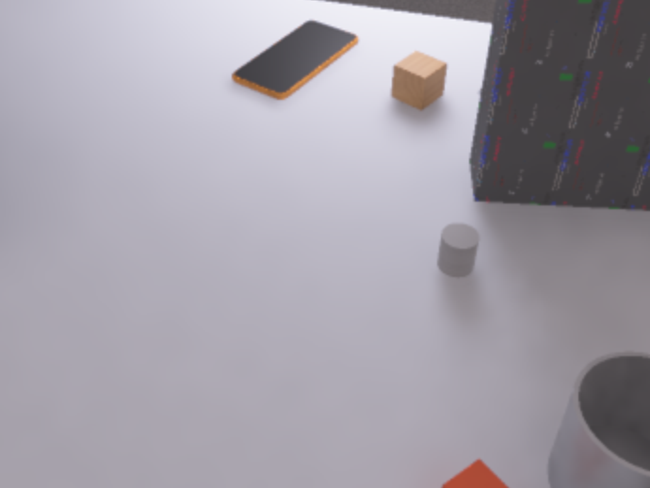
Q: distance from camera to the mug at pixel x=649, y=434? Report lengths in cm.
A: 54.9 cm
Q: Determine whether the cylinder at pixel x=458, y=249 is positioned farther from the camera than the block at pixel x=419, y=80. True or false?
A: False
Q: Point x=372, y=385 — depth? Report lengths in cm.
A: 58.0 cm
